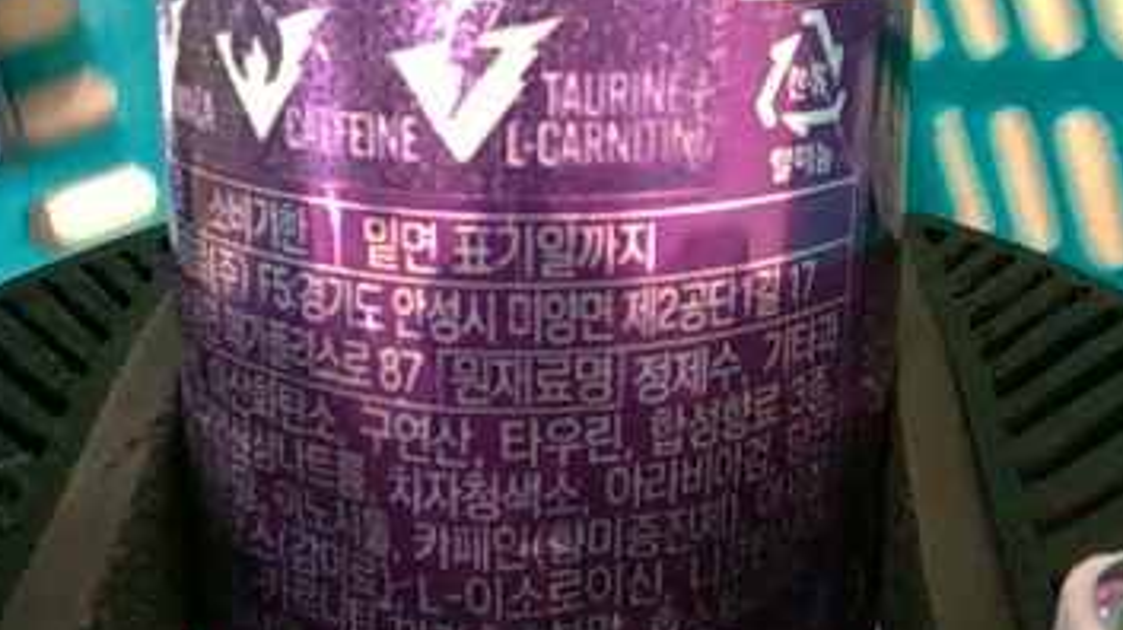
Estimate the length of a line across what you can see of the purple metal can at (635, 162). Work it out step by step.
True size ≈ 5.3 cm
Edges: (170, 162), (898, 162)
Size in pixels = 898 - 170 = 728 px
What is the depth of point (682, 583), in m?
0.09
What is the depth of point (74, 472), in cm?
8.5
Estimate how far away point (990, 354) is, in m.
0.10
